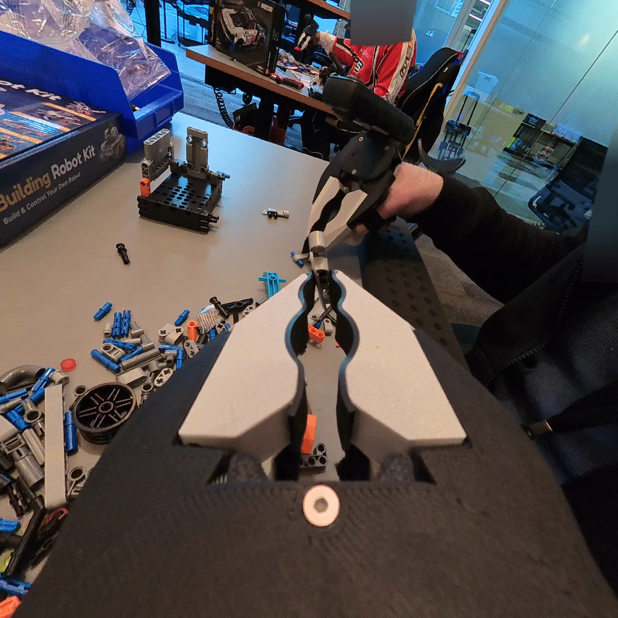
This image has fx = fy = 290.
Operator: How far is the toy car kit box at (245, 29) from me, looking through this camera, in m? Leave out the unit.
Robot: 1.37
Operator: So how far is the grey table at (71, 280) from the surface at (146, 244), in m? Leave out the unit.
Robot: 0.08
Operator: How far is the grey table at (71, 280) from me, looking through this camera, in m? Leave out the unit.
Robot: 0.25
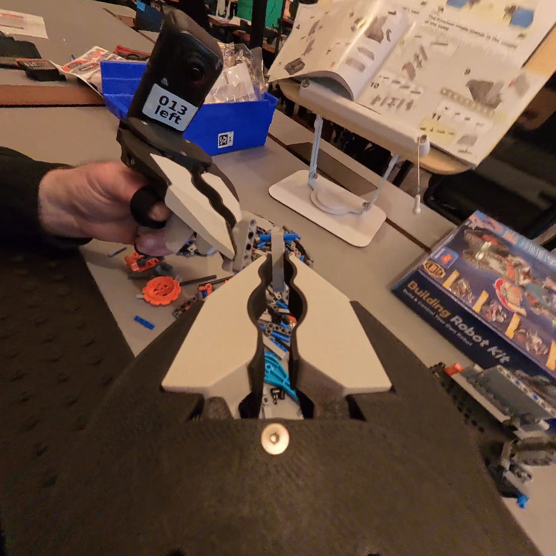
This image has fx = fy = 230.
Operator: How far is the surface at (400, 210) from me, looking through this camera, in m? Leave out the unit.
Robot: 0.54
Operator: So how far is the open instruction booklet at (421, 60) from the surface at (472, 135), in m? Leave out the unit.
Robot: 0.13
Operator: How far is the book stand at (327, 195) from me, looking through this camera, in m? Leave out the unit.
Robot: 0.49
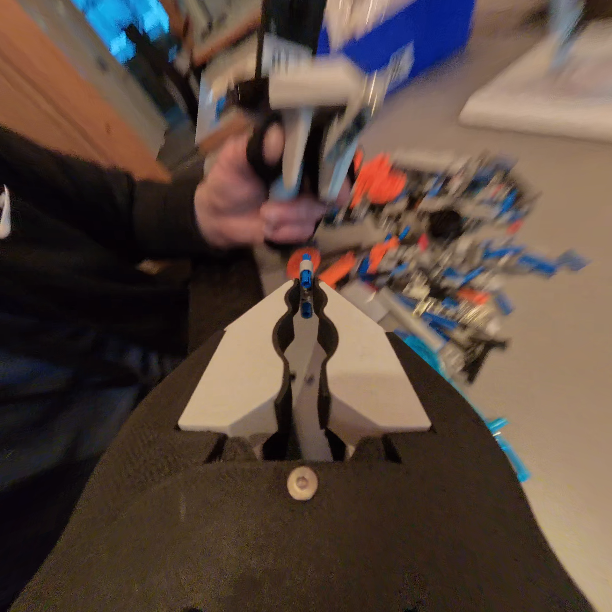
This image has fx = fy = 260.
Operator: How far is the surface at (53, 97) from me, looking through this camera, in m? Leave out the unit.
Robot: 0.46
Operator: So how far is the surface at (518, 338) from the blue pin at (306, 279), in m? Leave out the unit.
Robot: 0.15
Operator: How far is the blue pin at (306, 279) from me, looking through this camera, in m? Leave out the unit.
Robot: 0.14
